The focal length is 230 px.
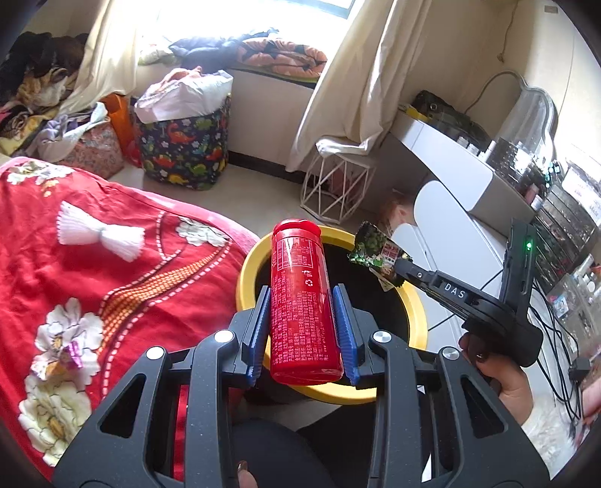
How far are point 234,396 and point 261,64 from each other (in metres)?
1.467

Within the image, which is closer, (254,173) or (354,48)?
(354,48)

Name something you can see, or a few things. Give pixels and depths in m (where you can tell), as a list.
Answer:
- yellow-rimmed bin (248, 270): 0.265 m
- red plastic bottle (300, 300): 0.103 m
- white wire stool (338, 187)
- crumpled green snack wrapper (372, 251): 0.259 m
- red floral cover (94, 262)
- dinosaur-print bag (184, 150): 0.971 m

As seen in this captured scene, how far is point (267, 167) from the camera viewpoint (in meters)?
1.480

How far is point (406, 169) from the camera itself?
1328 mm

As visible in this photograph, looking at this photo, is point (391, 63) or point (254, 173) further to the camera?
point (254, 173)

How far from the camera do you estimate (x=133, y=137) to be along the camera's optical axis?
1.184 metres

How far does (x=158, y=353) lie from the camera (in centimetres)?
6.5

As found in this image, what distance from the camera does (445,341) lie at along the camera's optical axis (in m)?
0.463

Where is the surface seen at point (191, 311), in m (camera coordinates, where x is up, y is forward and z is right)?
(-0.079, 0.224, -0.118)

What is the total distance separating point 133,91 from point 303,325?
72.19 inches

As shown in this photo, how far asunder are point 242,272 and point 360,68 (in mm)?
1176

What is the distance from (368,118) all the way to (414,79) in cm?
47.2

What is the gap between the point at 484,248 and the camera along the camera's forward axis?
42.1 cm

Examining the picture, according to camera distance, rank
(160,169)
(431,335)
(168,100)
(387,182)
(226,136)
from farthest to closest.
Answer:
(387,182) > (226,136) > (160,169) > (168,100) > (431,335)

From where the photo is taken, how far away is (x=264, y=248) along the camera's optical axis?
1.001 ft

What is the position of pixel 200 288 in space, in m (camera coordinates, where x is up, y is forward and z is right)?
(-0.058, 0.250, -0.117)

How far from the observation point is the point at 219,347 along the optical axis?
7.1 centimetres
